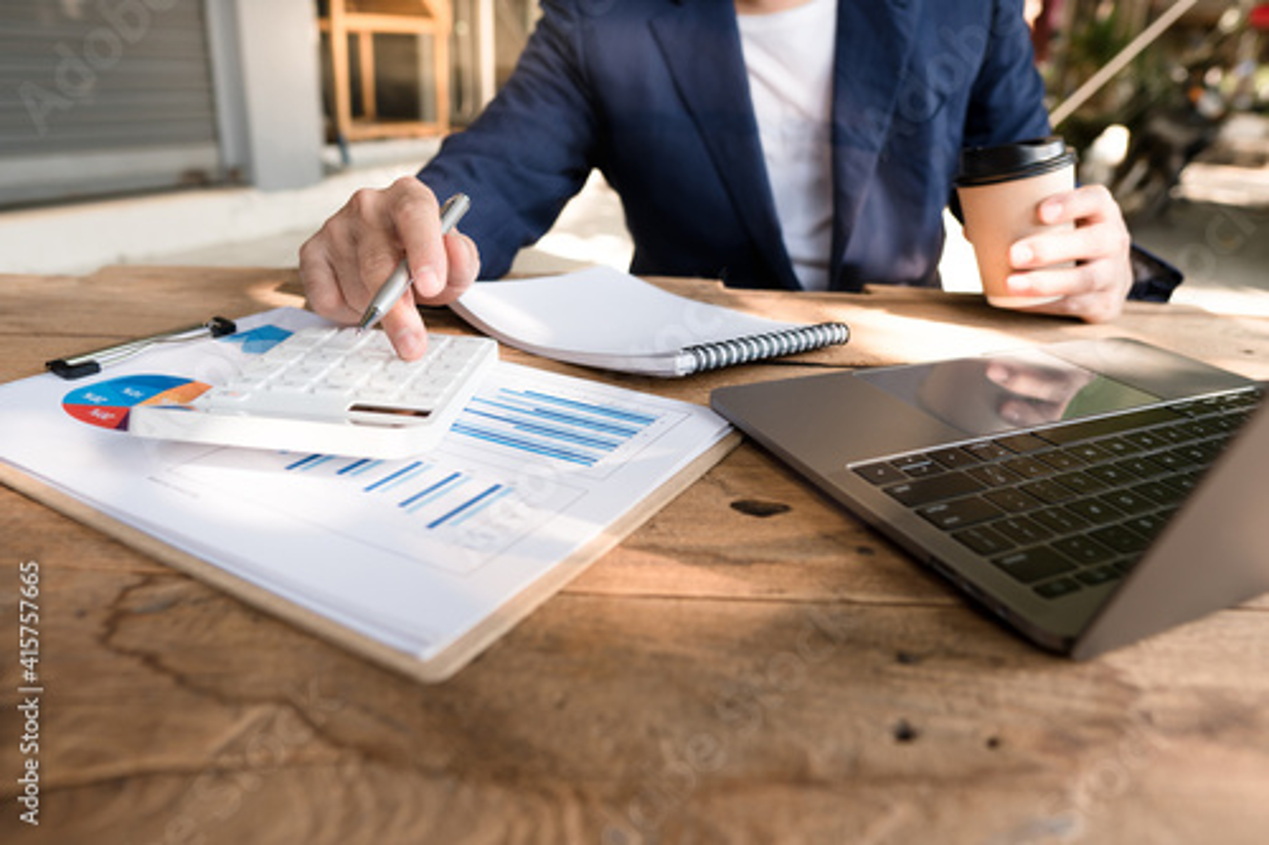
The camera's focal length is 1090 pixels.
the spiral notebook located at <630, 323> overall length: 25.0 cm
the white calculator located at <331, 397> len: 17.1 cm
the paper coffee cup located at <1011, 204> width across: 7.7 cm
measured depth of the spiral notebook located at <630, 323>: 68.7 cm
